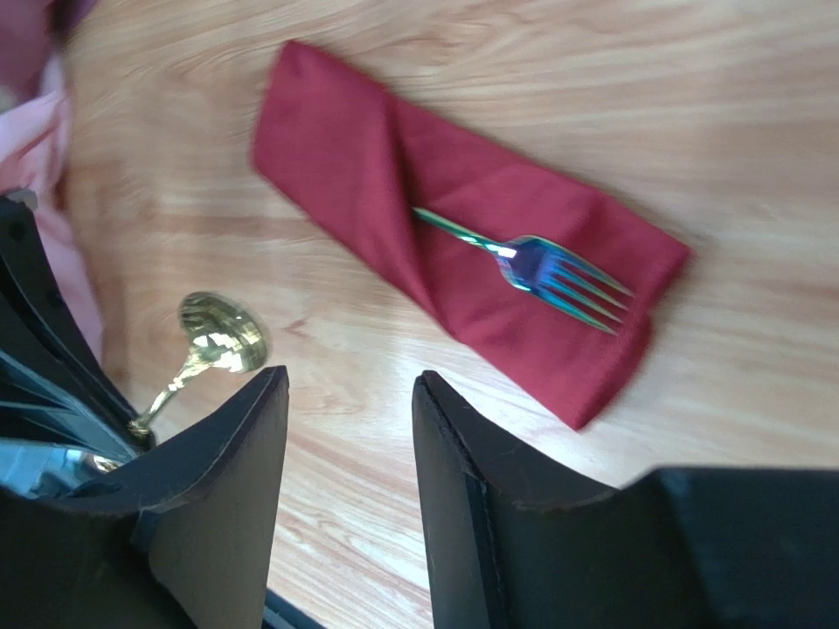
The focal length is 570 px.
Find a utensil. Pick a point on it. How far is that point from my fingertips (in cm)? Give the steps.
Where the fingertips would meet: pixel (347, 377), depth ≈ 14.9 cm
Utensil: pixel (544, 269), depth ≈ 23.8 cm
Forward = object depth − fingertip depth = 23.8 − 14.9 = 8.9 cm
Right of the fingertips ≈ 8.3 cm
Down from the fingertips ≈ -3.5 cm
Straight-line distance = √(forward² + right² + down²) = √(8.9² + 8.3² + (-3.5)²) = 12.7 cm
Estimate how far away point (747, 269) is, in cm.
20.3
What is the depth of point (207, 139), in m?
0.41
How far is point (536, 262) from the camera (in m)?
0.24
